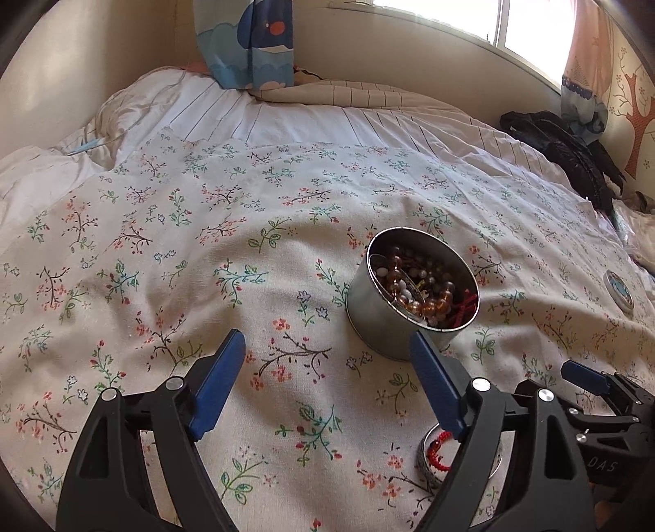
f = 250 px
more remote of the round silver metal tin seen at <392, 310> and the cream bedspread seen at <204, 228>: cream bedspread
sensor-to-floral cotton bedspread seen at <204, 254> distance (cm): 20
the spot at pixel <133, 338> depth from viewpoint (cm): 16
lens-to-spot at pixel <292, 472> distance (cm): 11
the spot at pixel <433, 350> depth estimate (cm): 9
depth reading for the spot at pixel <272, 371> (cm): 14
